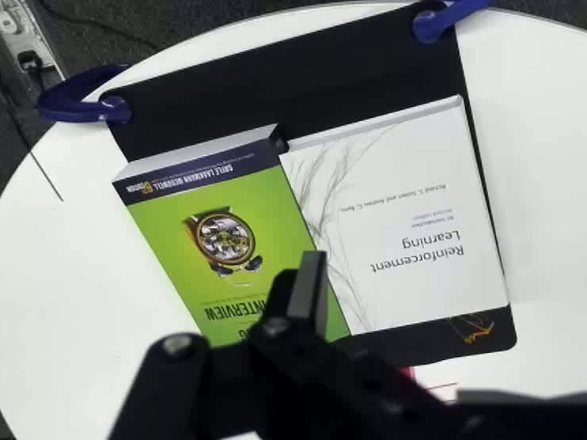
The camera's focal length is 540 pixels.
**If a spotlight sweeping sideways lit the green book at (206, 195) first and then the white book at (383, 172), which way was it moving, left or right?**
right

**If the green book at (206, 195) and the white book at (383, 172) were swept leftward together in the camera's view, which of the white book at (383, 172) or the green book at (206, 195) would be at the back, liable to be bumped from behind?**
the white book

